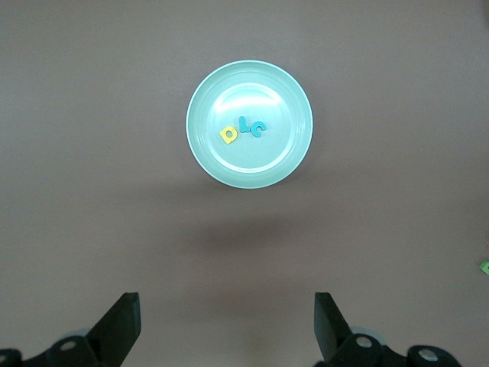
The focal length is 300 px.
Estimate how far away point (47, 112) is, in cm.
47.5
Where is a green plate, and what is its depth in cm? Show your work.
Location: (250, 115)
Edges: (249, 60), (249, 188)
Size in pixels = 188 − 60 = 128 px
Real size ≈ 19.7 cm
Depth = focal length × real size / size in pixels = 300 × 19.7 / 128 = 46.2 cm
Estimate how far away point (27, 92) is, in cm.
46.9
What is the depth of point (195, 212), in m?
0.515
